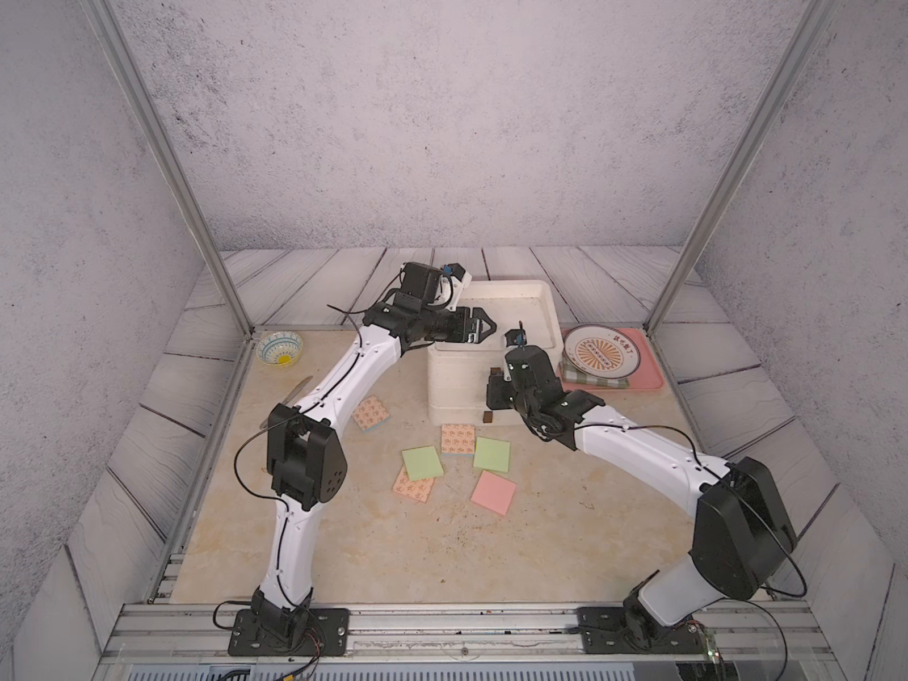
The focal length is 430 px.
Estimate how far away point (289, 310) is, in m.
1.241
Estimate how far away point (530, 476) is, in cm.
94.9
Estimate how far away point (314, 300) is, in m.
1.200
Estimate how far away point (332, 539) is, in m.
0.860
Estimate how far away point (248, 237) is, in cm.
105.9
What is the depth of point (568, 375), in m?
1.104
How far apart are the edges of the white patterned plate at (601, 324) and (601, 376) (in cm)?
16.1
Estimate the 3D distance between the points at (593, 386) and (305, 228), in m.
0.820
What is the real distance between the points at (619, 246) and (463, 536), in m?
0.797
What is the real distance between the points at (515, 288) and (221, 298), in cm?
77.7
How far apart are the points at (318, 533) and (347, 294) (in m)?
0.624
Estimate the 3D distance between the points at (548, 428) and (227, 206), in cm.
87.1
